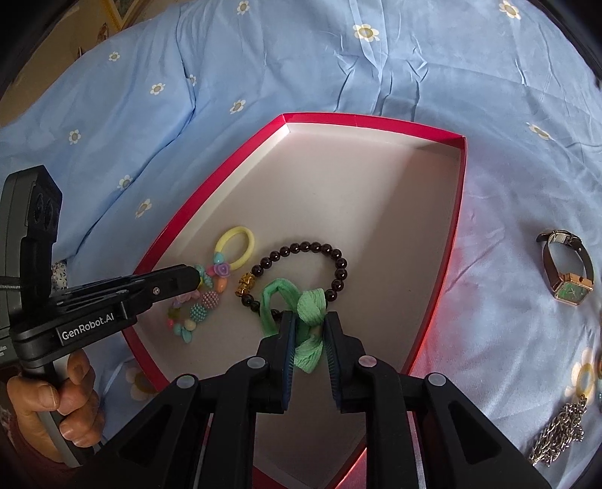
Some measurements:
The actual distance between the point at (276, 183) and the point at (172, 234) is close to 11.1 cm.
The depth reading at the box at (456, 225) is 11.0 cm.
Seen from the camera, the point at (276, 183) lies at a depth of 21.2 cm.
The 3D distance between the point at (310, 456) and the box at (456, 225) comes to 14.9 cm.
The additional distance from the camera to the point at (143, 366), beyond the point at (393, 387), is 5.4 cm.
